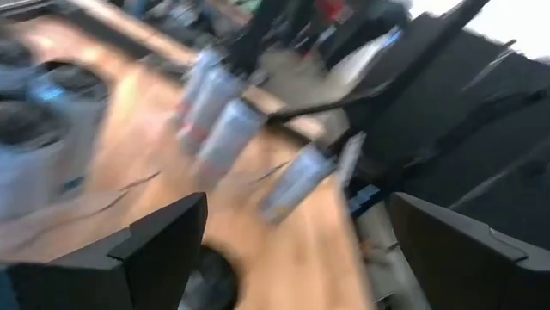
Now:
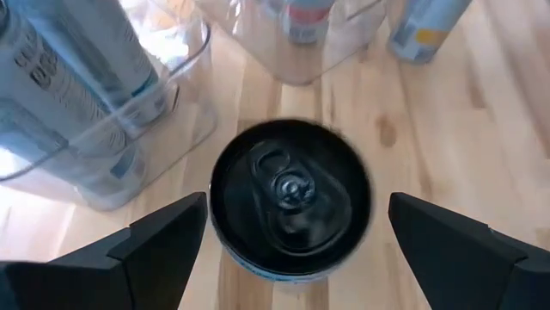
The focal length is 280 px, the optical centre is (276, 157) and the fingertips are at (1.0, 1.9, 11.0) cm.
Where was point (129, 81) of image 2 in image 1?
[69, 176]
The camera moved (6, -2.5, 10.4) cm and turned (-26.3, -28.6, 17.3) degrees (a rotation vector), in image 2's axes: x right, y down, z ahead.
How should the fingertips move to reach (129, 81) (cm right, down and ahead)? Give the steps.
Match in image 1: (69, 176)
Lens distortion: small
With the camera's turn undone = (69, 176) rotated by (26.3, 28.6, -17.3) degrees = (228, 84)
Parallax in x = 228 - 129 = 99 px
Pixels from centre = 228 - 276 = -48 px
Depth = (focal length * move right - pixels from centre * move ahead) / parallax = (280 * 6 - (-48) * 10.4) / 99 = (1680 - (-499.2)) / 99 = 2179.2 / 99 = 22.0 cm
Right of the camera: about -11.7 cm
Down from the camera: about -6.0 cm
Offset = (right, down, depth) - fingertips = (-11.7, -6.0, 22.0) - (1.0, 1.9, 11.0) = (-12.7, -7.9, 11.0) cm
If I closed now, would that point be between the fingertips? no
